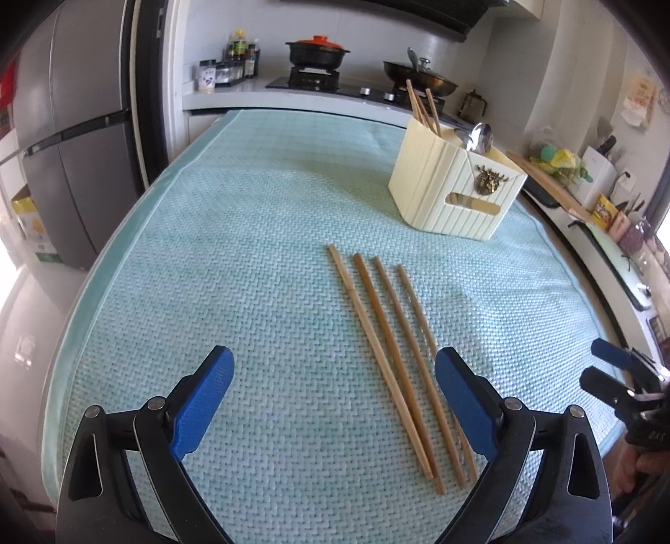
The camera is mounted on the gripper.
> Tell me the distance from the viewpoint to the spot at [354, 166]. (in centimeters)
Depth: 42.0 cm.
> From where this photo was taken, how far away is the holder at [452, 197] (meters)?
It's roughly 0.281 m from the lens.
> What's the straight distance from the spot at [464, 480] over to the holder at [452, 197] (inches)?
Just about 11.6 in.
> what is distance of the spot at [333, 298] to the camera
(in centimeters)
About 22.6 cm.
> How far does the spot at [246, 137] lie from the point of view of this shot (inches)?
That's 17.7 in.
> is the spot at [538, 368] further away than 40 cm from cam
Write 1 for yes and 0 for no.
0
